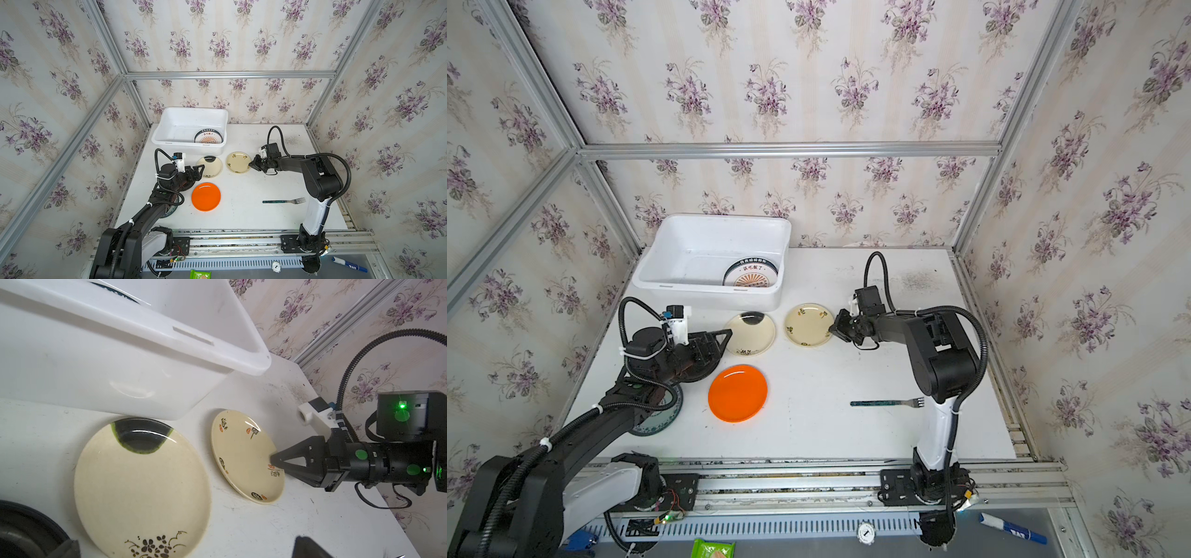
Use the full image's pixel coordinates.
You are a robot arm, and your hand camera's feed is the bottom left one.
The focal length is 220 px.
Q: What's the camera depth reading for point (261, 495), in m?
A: 0.344 meters.
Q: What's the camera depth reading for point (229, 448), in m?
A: 0.358 meters.
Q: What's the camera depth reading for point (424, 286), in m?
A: 0.713 meters.
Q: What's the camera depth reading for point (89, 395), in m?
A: 0.206 meters.
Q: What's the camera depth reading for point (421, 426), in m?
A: 0.328 meters.
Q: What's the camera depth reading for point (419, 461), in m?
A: 0.344 meters.
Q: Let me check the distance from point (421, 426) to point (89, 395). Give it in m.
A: 0.406 meters.
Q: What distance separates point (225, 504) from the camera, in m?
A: 0.290 meters.
